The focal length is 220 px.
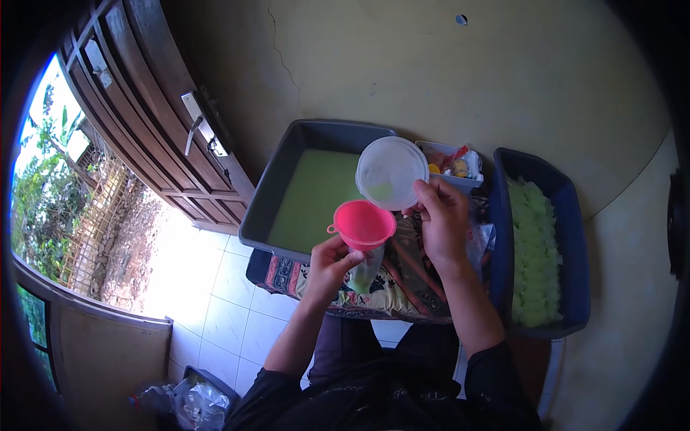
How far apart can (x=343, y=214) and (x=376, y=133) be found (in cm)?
34.8

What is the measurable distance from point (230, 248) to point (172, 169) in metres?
0.702

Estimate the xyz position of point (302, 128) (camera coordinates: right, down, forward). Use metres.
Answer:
(-0.129, -0.271, 0.571)

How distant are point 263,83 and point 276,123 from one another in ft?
0.484

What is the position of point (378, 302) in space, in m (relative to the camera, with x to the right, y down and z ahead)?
(0.068, 0.179, 0.479)

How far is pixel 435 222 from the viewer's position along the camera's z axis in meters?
0.242

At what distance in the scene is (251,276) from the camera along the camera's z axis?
0.522 m

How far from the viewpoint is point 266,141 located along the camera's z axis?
670 millimetres

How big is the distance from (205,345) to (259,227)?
1.120 metres

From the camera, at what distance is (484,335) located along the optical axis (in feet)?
0.932

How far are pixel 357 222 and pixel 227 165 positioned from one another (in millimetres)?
543

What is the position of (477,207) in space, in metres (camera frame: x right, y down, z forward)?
(0.376, -0.048, 0.565)

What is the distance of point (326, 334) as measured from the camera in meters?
0.562

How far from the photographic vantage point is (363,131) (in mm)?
546

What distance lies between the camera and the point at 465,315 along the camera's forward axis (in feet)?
0.974

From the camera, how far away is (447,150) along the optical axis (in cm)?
57.3

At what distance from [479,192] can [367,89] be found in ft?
1.441

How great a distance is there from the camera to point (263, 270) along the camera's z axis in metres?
0.521
